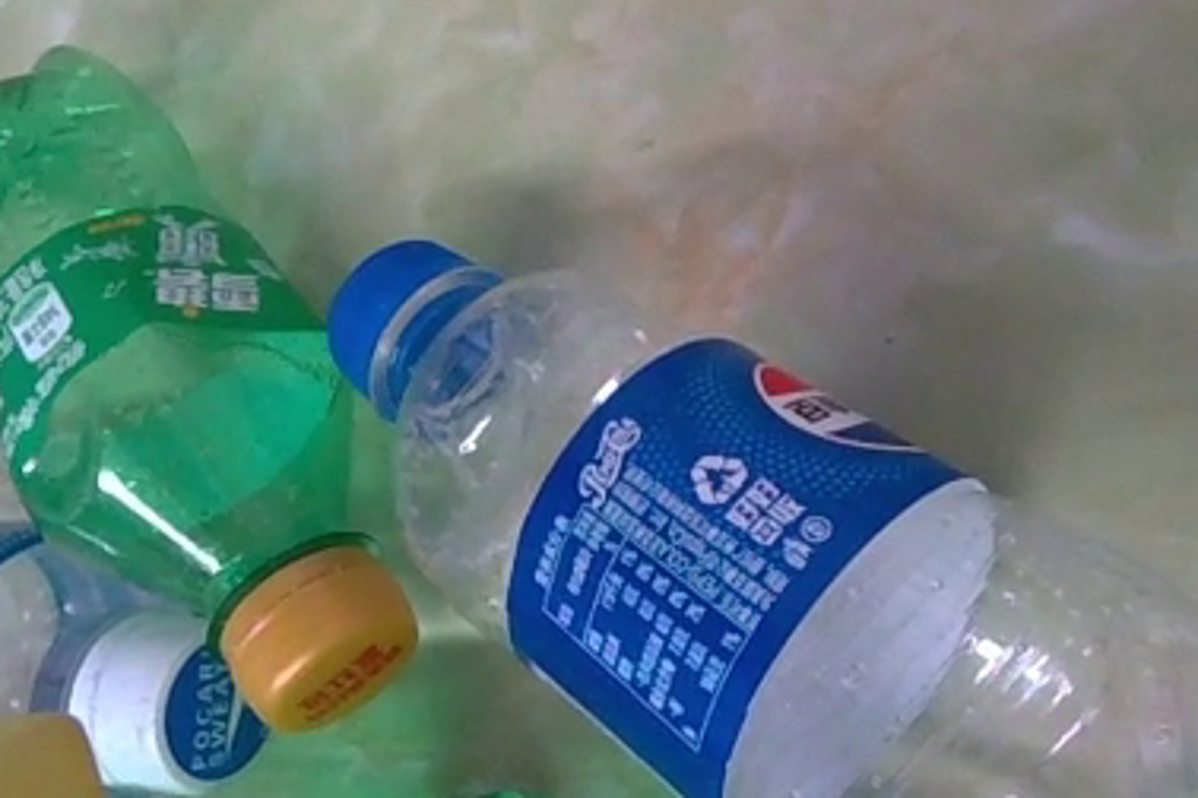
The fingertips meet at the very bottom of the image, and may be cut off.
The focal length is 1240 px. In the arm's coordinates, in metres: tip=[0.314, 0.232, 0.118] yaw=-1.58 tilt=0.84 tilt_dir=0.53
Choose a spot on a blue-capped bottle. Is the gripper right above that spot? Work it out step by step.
Blue-capped bottle: pixel (746, 600)
Spot straight below the gripper: (938, 712)
Offset right in the image ≈ -0.022 m
Offset up in the image ≈ 0.013 m
Image right, in the arm's axes = (cos(yaw), sin(yaw)) = (cos(-1.58), sin(-1.58)) = (-0.009, -1.000)
Image up, in the arm's axes = (-sin(yaw), cos(yaw)) = (1.000, -0.009)
Move = offset right · image right + offset up · image up = -0.022 · (-0.009, -1.000) + 0.013 · (1.000, -0.009) = (0.013, 0.022) m
Goal = tip + move = (0.314, 0.232) + (0.013, 0.022) = (0.327, 0.254) m
Distance to move = √(0.013² + 0.022²) = 0.026 m
Lined up (within 0.02 m)? 0.026 ≥ 0.02, so no
